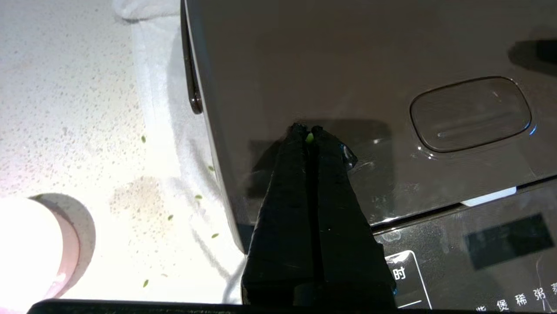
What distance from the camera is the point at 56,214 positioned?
1.030 ft

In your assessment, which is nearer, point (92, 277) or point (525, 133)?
point (525, 133)

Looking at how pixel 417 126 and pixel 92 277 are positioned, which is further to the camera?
pixel 92 277

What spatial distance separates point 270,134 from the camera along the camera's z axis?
0.179m

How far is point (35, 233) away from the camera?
316mm

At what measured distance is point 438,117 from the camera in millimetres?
156

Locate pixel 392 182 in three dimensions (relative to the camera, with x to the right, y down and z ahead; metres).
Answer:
(0.064, 0.012, 0.160)

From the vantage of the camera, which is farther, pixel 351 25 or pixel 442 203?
pixel 351 25

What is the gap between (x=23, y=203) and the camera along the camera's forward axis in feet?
1.042

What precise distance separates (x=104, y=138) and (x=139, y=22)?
0.181m

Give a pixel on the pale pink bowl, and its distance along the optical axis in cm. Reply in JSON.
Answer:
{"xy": [38, 253], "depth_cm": 31.1}

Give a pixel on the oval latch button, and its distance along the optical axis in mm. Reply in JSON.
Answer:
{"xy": [470, 113], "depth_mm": 155}

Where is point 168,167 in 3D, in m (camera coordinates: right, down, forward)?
(-0.136, 0.008, 0.353)

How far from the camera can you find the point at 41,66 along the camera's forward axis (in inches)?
15.36

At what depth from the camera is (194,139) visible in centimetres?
36.4

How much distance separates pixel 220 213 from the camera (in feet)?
1.104

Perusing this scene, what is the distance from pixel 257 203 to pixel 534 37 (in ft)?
0.642

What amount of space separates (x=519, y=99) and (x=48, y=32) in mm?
551

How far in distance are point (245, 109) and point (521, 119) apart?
0.159 meters
